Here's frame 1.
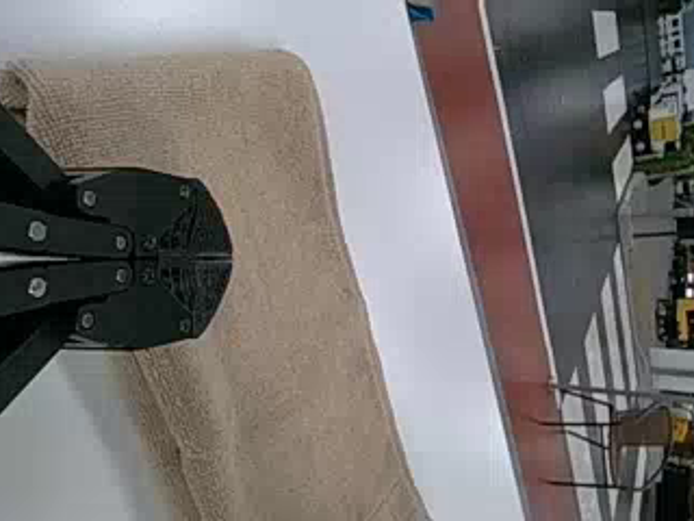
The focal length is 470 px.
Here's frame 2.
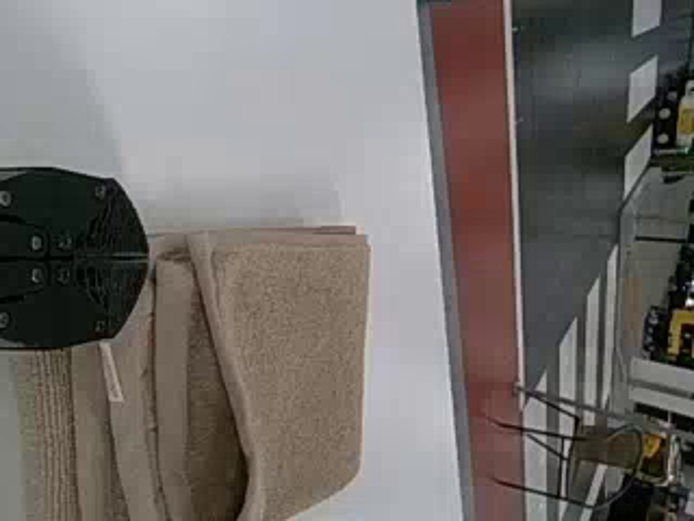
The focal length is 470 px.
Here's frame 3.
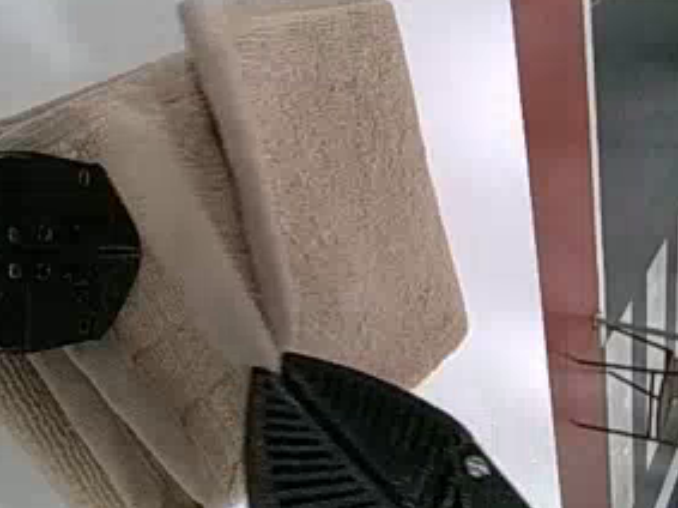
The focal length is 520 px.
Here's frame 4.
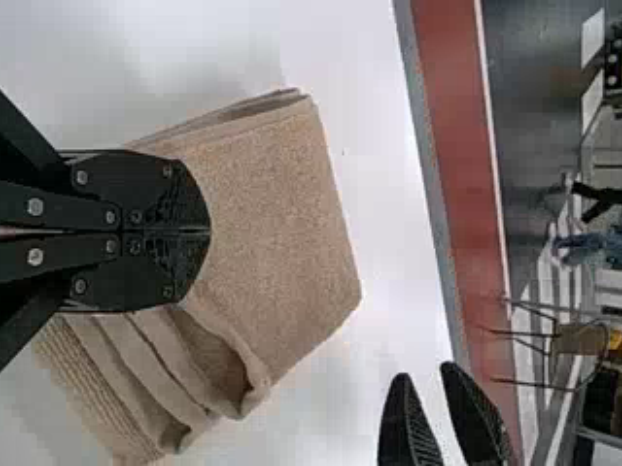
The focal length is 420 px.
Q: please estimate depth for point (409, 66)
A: 201cm
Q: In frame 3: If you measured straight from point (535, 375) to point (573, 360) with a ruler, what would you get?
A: 294cm
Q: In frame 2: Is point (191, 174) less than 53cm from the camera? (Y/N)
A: Y
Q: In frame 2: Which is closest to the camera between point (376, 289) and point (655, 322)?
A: Point (376, 289)
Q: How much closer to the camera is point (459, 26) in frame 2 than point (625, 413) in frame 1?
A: 82cm
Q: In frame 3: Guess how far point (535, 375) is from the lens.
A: 54cm
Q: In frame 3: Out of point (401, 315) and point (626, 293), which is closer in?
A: Point (401, 315)
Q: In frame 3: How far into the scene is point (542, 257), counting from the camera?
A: 262cm
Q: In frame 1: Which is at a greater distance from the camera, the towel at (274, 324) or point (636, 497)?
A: Point (636, 497)
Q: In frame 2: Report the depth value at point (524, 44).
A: 294cm
